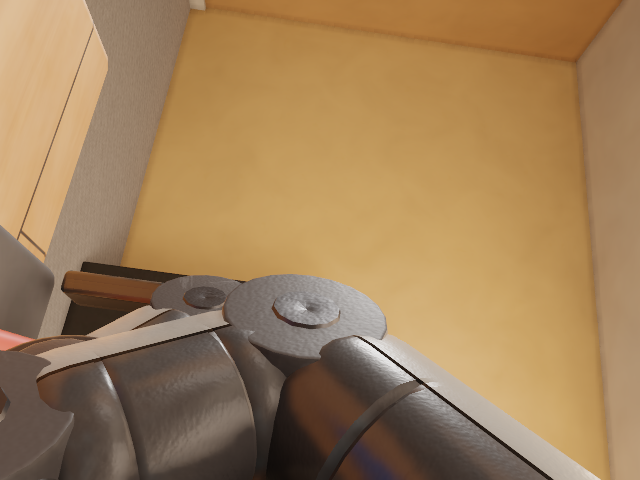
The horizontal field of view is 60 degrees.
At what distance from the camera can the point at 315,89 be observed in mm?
3592

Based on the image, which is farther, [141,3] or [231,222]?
[231,222]

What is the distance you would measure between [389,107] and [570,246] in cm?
141.1

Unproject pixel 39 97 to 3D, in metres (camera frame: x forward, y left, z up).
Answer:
(0.394, 0.201, 0.102)

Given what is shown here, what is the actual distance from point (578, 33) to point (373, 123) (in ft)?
4.883

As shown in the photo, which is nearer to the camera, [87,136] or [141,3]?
[87,136]

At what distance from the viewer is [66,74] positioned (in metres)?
0.430

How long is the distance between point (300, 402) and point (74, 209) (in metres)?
2.509

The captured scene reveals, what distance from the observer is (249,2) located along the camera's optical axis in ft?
12.131

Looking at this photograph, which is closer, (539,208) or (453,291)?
(453,291)

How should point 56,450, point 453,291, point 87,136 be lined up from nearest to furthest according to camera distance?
point 56,450
point 87,136
point 453,291

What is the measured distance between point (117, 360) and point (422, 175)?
343.7 cm

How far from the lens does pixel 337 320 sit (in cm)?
7.5

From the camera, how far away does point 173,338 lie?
0.219 feet

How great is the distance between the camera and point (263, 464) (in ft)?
0.214

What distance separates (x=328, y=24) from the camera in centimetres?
379.7

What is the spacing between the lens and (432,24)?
3.690 meters

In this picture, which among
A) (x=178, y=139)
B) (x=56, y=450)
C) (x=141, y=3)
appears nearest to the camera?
(x=56, y=450)

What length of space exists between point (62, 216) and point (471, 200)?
227.9 cm

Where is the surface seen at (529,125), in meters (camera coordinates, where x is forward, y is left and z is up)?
(3.620, -1.376, 0.752)

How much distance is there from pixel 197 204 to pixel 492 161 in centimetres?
185.0

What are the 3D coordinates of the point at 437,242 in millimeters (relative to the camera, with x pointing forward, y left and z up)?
(3243, -691, -15)

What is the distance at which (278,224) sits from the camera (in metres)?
3.205
